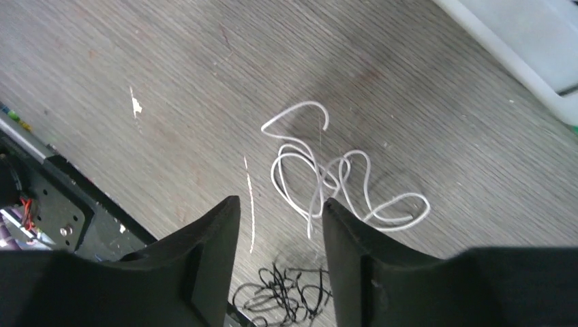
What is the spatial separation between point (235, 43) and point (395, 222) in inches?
5.94

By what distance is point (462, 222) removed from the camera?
6.79 inches

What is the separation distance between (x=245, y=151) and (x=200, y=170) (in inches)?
1.72

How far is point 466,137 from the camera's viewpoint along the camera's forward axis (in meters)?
0.157

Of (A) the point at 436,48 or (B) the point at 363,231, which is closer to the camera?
(B) the point at 363,231

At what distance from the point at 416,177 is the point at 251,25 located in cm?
13.3

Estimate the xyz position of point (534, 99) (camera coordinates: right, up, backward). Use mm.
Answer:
(122, 33, -142)

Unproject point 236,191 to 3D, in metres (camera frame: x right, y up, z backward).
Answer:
(-0.036, -0.018, -0.220)

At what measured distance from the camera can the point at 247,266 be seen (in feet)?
0.791

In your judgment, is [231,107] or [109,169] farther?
[109,169]

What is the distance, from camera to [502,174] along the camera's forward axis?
0.516ft

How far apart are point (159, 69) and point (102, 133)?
86mm

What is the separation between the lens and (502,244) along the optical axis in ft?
0.554

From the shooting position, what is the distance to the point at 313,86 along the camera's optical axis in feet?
0.577

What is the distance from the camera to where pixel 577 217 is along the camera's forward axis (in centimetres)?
15.2

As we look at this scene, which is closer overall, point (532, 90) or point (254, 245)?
point (532, 90)

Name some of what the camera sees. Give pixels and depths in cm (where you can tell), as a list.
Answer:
- white cable (320, 178)
- table (171, 82): 20.8 cm

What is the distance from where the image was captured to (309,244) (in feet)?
0.702
